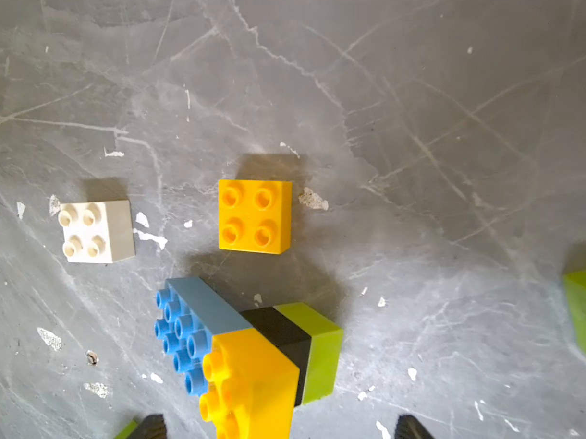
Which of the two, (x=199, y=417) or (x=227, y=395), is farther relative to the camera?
(x=199, y=417)

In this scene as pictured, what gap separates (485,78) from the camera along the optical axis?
145 mm

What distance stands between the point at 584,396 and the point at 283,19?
0.690 ft

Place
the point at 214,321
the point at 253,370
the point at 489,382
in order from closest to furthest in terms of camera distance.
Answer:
1. the point at 253,370
2. the point at 214,321
3. the point at 489,382

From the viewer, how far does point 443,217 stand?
0.153 m

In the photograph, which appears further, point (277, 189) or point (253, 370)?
point (277, 189)

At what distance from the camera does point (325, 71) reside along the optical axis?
159 mm

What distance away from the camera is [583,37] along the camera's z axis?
0.450 feet

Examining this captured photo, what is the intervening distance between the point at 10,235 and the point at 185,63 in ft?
0.554

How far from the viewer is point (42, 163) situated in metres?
0.202

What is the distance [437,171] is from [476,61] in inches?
1.71

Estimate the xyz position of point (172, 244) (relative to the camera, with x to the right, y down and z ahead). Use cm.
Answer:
(-7.1, 1.4, 18.5)

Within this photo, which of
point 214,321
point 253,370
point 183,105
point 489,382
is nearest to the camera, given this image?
point 253,370

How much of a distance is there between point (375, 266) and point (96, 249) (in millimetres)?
151

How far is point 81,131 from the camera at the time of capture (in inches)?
7.58

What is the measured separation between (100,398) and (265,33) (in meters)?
0.238

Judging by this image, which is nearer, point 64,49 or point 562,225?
point 562,225

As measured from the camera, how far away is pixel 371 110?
15.6 cm

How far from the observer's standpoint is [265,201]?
14.9 cm

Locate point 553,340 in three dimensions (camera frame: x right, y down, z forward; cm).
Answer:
(11.5, 5.1, 14.7)

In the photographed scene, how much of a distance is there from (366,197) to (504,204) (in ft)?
0.188

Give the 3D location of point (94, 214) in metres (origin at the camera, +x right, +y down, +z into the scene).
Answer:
(-0.107, -0.002, 0.169)

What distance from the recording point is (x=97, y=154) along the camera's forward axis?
0.628 feet
